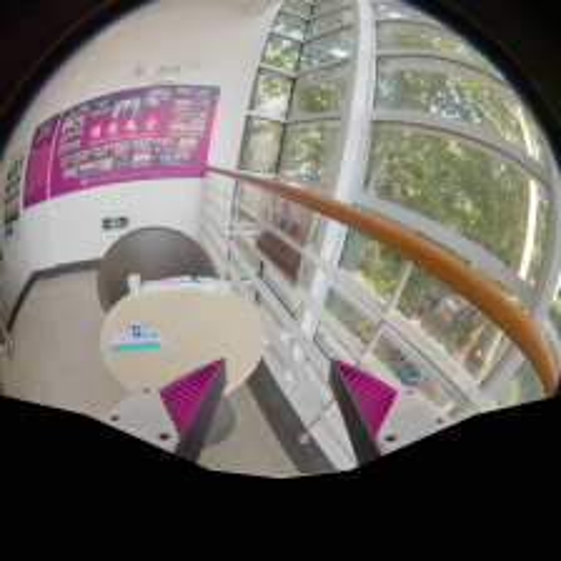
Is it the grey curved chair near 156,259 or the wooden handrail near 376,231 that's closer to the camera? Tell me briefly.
Should be the wooden handrail.

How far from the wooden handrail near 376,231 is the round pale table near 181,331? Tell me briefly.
The distance is about 0.64 metres.

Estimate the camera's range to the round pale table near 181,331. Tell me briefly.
Depth: 0.66 metres.

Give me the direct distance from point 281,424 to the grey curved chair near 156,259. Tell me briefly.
It's about 1.35 metres.

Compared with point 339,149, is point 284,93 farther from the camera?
yes

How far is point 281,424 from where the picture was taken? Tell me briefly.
1.14 metres from the camera.

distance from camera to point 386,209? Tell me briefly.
It's about 1.42 metres away.

